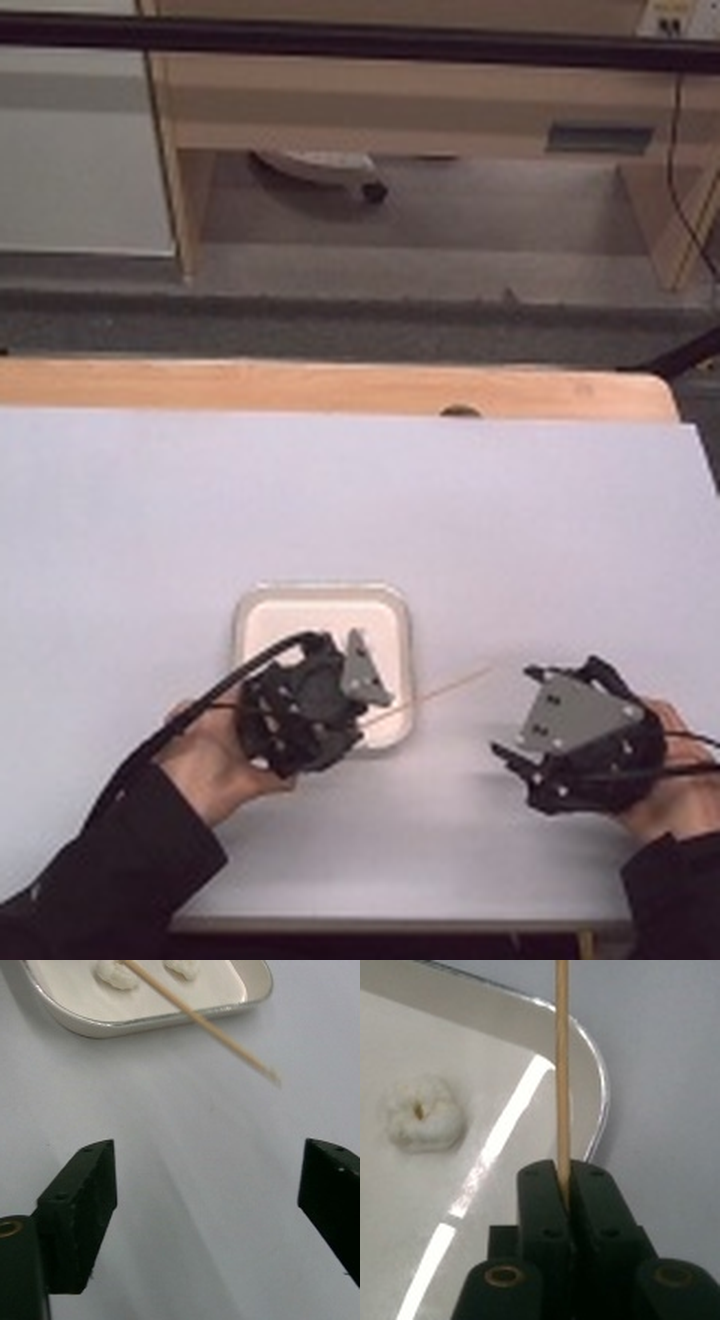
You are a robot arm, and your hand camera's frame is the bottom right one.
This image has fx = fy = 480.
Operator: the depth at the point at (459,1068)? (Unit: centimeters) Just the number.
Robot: 15.0
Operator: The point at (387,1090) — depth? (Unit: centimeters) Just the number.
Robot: 14.8
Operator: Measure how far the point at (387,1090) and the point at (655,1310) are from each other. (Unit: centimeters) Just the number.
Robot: 11.3
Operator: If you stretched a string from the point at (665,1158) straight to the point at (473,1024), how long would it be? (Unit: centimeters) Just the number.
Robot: 7.2
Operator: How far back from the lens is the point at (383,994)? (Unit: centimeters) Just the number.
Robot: 15.6
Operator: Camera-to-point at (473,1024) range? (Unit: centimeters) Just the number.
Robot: 15.1
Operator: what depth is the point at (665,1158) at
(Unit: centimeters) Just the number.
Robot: 14.2
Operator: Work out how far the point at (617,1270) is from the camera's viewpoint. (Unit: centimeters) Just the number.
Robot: 7.3
